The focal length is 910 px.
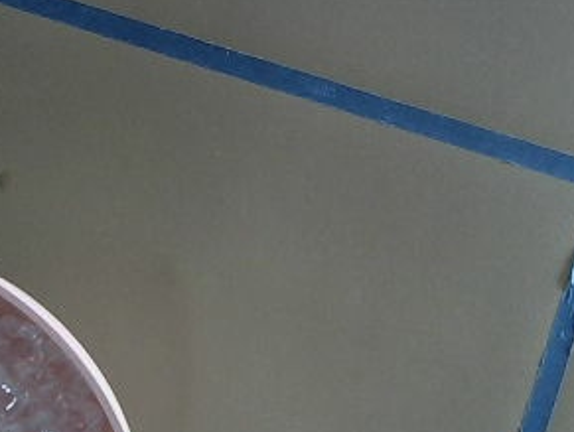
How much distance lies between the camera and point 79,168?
1.191ft

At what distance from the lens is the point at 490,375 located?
37.4 cm

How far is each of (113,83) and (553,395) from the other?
217 millimetres

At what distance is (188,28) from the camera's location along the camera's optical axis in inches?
14.29

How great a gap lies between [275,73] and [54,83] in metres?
0.089

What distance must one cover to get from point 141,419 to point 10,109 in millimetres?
135

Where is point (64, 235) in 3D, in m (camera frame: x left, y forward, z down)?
(0.090, 0.364, 0.008)

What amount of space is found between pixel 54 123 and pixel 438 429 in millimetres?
197

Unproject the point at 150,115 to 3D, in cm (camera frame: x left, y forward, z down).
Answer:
(5.5, 36.4, -4.1)

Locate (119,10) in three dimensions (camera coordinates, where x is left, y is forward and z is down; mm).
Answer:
(68, 361, -83)

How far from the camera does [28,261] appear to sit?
363 mm

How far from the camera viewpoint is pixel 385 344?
37.2 centimetres

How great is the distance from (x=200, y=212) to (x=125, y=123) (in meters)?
0.047

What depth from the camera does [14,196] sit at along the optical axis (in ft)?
1.188

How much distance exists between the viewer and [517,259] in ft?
1.223

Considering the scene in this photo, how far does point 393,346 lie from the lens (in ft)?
1.220

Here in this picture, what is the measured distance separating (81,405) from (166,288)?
6.0cm

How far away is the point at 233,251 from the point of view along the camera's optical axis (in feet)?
1.205
